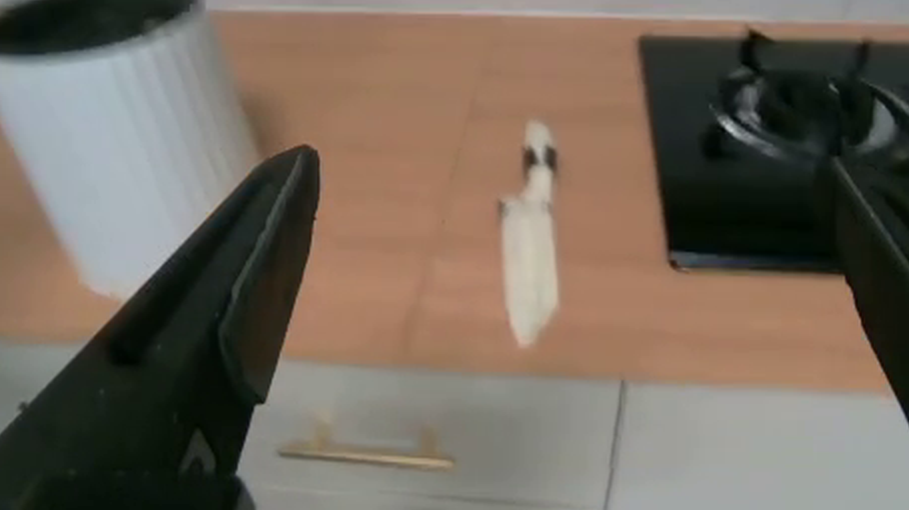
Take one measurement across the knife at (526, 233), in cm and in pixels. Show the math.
Physical size: about 4.2 cm
Opposite edges: (502, 234), (554, 233)
Apparent size = sqrt((554 - 502)^2 + (234 - 233)^2) = 52 px
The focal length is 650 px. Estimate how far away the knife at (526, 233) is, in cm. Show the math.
Depth = focal length * physical size / apparent size = 650 * 4.2 / 52 = 52.5 cm
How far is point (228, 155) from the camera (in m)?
0.482
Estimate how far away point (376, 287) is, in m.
0.494
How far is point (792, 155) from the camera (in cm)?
61.5
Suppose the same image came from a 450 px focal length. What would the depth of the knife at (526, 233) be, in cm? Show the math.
Depth = focal length * physical size / apparent size = 450 * 4.2 / 52 = 36.3 cm
